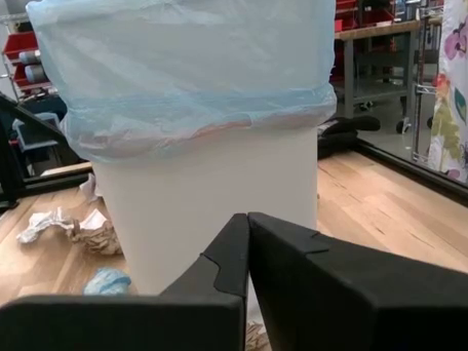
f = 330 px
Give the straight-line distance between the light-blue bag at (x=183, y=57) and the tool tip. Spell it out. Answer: fourteen centimetres
